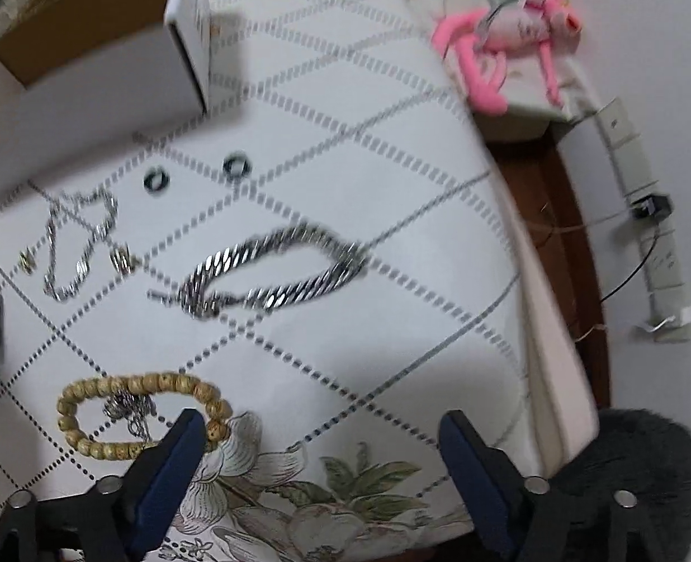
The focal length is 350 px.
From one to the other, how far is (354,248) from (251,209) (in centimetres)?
5.3

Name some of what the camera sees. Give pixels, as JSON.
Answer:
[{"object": "pink plush toy", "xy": [509, 32]}, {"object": "thinner silver necklace", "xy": [79, 244]}, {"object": "wooden bead bracelet", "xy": [140, 415]}, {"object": "chunky silver chain bracelet", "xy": [269, 272]}]

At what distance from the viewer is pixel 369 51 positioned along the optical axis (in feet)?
0.620

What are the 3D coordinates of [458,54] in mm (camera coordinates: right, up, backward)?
(207, 411, -500)

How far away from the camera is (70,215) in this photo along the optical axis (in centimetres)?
15.0

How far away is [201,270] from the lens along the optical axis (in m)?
0.152

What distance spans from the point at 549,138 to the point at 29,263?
897mm

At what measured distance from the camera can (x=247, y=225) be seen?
0.158 m

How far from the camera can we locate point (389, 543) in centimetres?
13.4

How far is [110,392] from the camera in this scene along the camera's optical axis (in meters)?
0.134

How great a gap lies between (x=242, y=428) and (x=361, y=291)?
0.271ft

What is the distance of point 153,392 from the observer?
138 millimetres

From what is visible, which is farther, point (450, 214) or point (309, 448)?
point (450, 214)

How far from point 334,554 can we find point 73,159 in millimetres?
271

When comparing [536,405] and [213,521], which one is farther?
[536,405]

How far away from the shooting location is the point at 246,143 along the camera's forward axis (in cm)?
16.7

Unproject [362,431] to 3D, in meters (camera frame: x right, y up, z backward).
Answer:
(0.008, -0.068, -0.145)
